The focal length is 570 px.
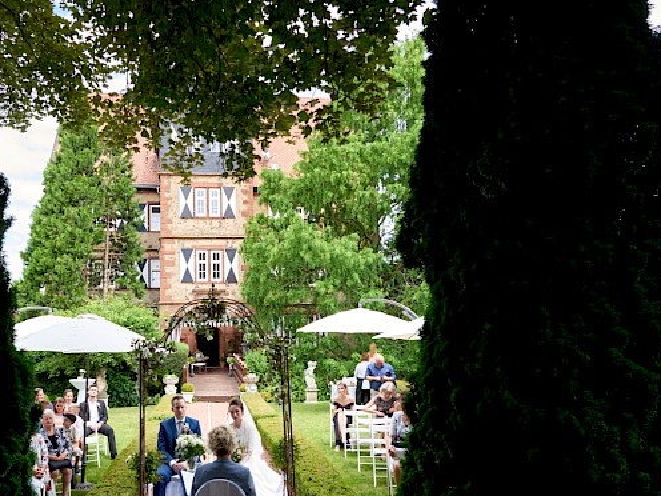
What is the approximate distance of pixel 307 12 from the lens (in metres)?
5.32

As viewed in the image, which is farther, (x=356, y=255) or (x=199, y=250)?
(x=199, y=250)

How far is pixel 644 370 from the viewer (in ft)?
10.5

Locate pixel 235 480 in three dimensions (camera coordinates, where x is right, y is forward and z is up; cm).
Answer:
(-94, 533, -219)

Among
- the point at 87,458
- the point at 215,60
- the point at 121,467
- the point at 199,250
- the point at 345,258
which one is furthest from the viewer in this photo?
the point at 199,250

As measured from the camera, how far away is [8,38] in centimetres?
601

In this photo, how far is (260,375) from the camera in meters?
23.3

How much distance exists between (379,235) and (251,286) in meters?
4.52

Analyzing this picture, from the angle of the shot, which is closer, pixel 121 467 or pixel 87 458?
pixel 121 467

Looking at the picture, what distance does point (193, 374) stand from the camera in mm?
30763

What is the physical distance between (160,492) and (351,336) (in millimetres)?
12370

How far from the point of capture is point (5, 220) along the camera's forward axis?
2.85m

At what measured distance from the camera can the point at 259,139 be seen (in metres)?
6.76

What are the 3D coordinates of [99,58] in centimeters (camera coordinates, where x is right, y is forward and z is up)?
(-283, 657, 231)

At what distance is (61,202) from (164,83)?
2262 centimetres

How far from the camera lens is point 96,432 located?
11106 mm

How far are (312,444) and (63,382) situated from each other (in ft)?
34.2

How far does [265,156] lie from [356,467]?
73.7 feet

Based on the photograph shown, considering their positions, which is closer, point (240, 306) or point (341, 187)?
point (240, 306)

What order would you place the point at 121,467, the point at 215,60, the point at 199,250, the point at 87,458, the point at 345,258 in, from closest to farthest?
the point at 215,60, the point at 121,467, the point at 87,458, the point at 345,258, the point at 199,250

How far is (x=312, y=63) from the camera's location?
5.69m

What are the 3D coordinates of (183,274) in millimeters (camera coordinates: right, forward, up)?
(-7808, 28880, -1361)

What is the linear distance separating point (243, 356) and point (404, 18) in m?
22.6
